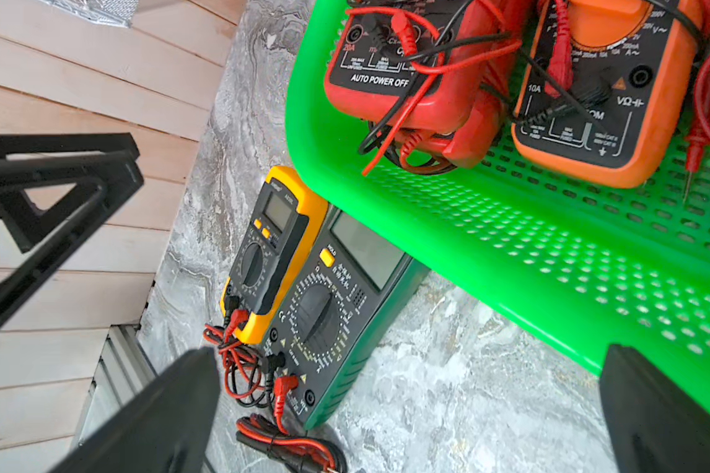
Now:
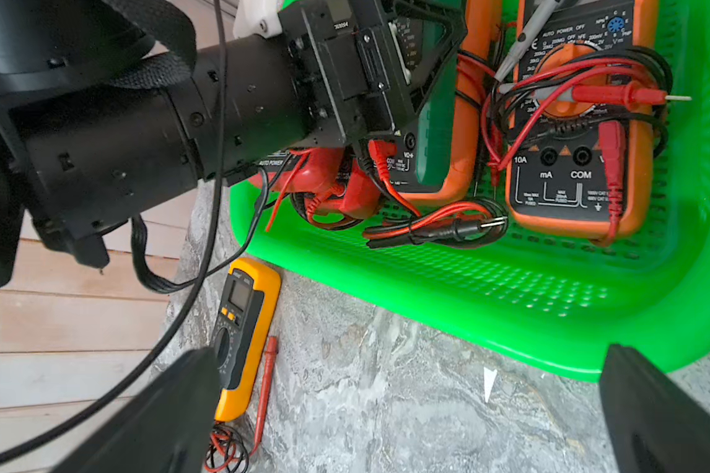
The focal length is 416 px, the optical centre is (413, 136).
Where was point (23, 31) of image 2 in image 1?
moved
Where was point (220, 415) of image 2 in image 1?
[245, 338]
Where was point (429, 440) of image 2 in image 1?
[525, 458]
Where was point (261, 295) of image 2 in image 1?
[305, 219]
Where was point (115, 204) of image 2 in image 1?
moved
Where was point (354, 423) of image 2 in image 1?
[416, 399]
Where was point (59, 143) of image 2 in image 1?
moved
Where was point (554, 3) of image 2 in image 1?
out of view
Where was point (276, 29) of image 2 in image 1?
moved
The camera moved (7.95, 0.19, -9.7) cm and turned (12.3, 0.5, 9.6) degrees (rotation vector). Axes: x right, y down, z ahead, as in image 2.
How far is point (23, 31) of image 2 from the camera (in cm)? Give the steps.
Same point in image 1: it moved, so can't triangulate
Estimated depth ≈ 11.5 cm
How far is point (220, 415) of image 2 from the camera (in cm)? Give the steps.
Same point in image 1: (245, 338)
Lens distortion: small, but non-square pixels can throw off triangulation
Estimated depth ≈ 40.9 cm
